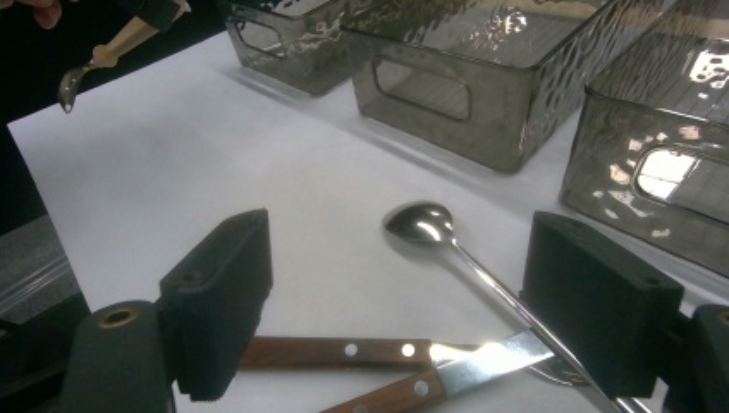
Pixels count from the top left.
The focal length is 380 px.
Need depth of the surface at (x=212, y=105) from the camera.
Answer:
0.386 m
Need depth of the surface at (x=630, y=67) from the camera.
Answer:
0.212 m
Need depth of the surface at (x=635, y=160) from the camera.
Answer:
0.176 m
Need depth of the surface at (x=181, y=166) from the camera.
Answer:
0.320 m
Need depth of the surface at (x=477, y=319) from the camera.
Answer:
0.187 m
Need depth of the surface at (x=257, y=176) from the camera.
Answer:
0.294 m
